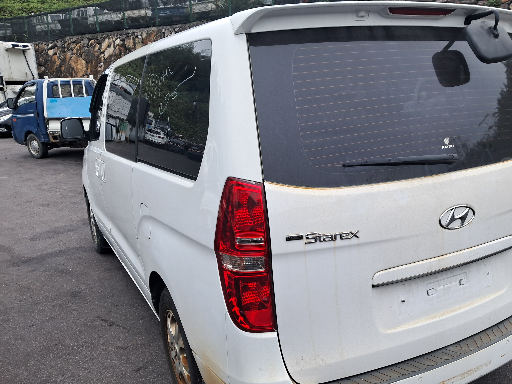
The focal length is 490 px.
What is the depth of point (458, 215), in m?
1.875
